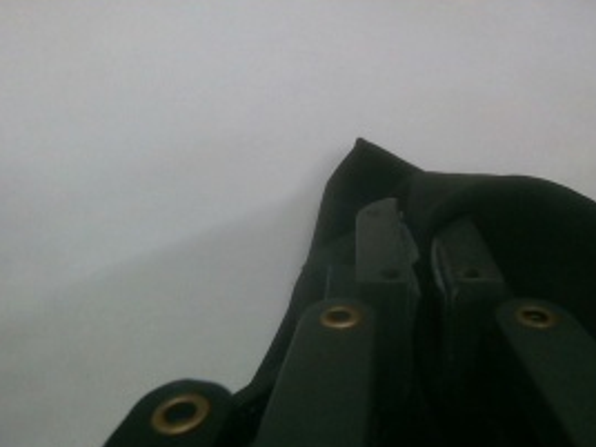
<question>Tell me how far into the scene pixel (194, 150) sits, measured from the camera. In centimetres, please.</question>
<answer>~23.6 centimetres</answer>
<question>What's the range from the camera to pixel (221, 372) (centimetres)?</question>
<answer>~17.6 centimetres</answer>
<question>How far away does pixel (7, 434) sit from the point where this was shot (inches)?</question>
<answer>~6.1 inches</answer>
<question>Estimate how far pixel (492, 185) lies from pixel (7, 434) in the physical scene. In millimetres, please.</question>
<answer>~156 millimetres</answer>
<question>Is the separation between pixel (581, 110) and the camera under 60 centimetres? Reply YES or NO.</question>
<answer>YES</answer>
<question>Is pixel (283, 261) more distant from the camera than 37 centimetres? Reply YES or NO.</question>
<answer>NO</answer>
